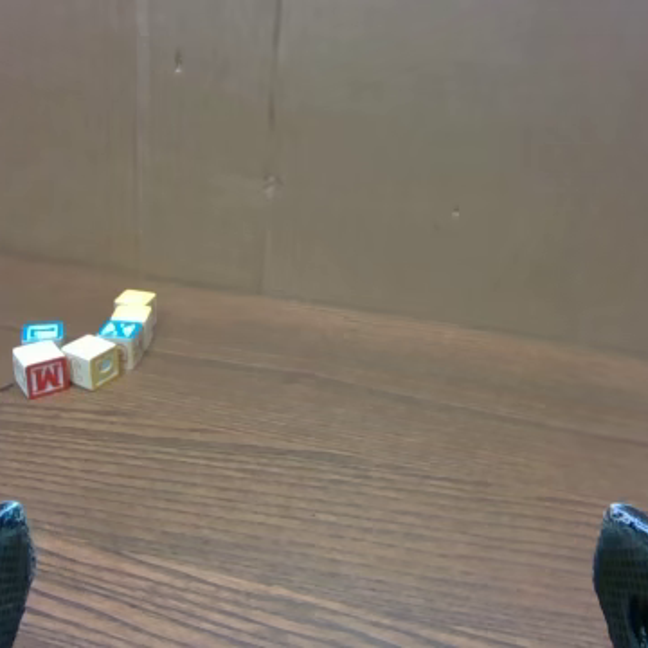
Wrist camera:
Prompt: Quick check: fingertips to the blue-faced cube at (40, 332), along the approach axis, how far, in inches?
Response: 13.7 inches

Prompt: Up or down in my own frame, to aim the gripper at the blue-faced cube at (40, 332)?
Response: Down

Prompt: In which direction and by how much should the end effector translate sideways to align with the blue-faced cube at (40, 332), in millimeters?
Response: Left: 218 millimeters

